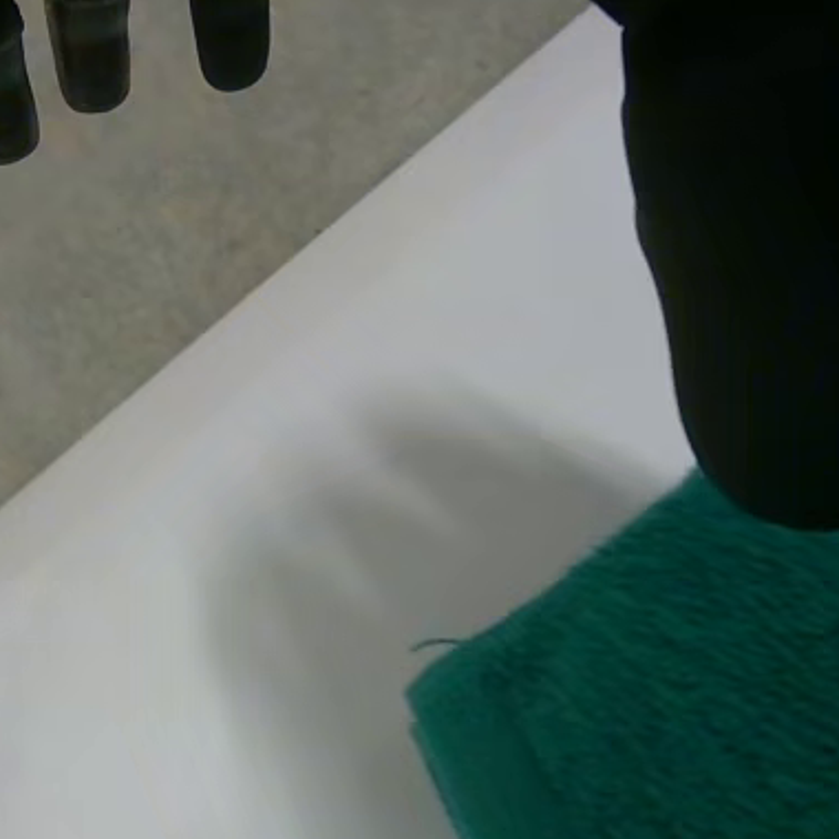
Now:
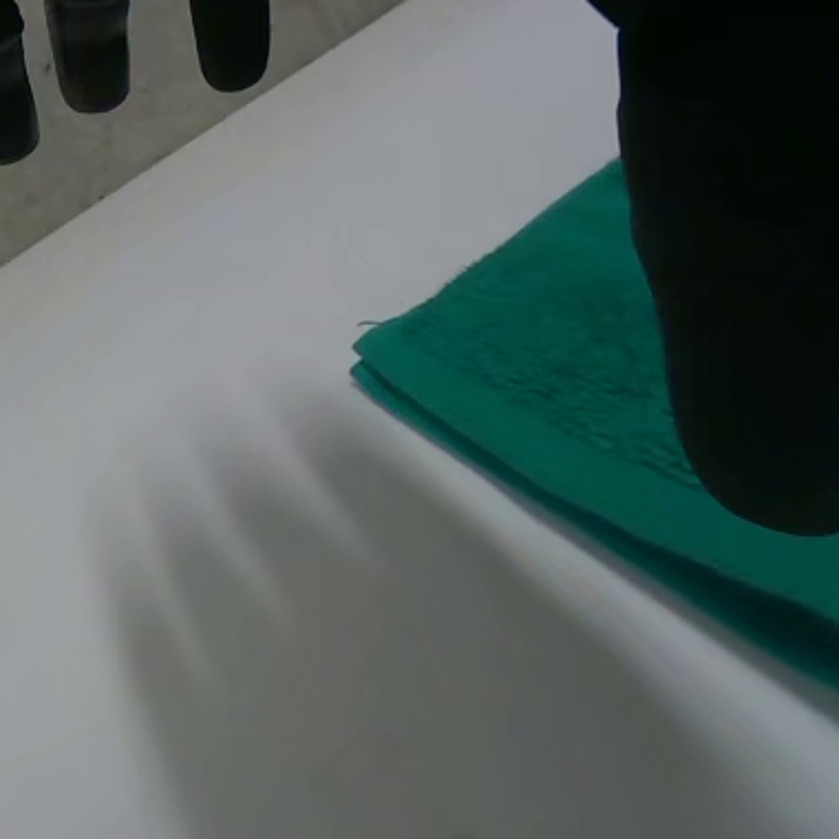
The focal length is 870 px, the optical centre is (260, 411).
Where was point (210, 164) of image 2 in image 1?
[469, 156]
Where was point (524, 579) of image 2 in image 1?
out of view
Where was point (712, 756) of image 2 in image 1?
out of view
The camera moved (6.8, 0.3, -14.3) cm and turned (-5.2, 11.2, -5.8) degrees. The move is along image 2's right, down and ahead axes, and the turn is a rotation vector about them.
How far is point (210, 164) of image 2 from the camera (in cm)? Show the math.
In image 1: (469, 156)
Lens distortion: small
Corrected for the turn = (469, 156) rotated by (5.2, -11.2, 5.8) degrees = (327, 91)
Shift in x = 327 − 210 = 117 px
Pixels from centre = 327 − 260 = 67 px
Depth = (focal length × move right − pixels from centre × move ahead) ÷ shift = (870 × 6.8 − 67 × (-14.3)) ÷ 117 = (5916 − (-958.1)) ÷ 117 = 6874.1 ÷ 117 = 58.8 cm
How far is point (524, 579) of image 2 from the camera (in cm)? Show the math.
In image 1: out of view, so can't triangulate
Estimated depth ≈ 19.0 cm
